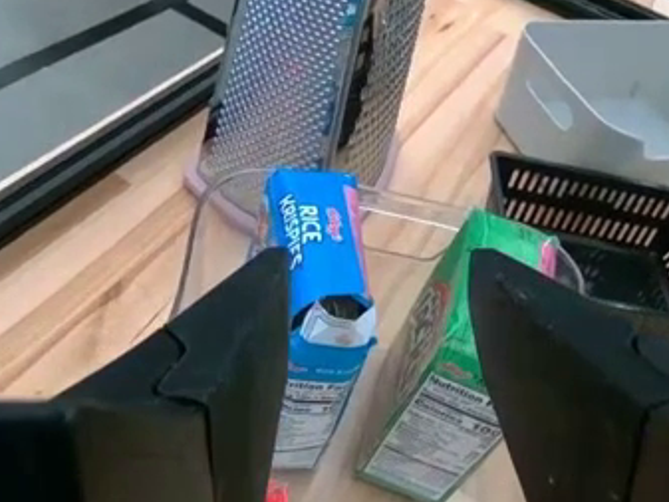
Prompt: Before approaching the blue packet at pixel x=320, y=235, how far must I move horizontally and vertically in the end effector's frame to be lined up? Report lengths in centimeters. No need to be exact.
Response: left 1, down 4

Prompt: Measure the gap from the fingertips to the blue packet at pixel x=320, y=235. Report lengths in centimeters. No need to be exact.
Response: 12

